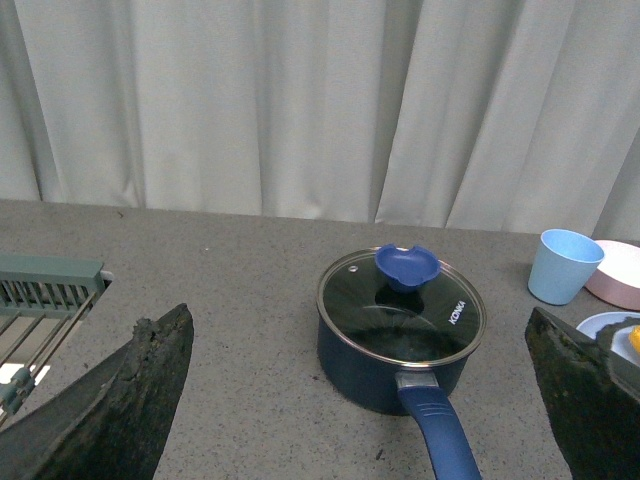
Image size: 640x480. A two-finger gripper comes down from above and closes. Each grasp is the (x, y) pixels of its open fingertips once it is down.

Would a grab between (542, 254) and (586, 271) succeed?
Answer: No

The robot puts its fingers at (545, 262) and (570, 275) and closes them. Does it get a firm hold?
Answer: No

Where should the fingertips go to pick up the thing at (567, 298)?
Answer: [[529, 250], [601, 276]]

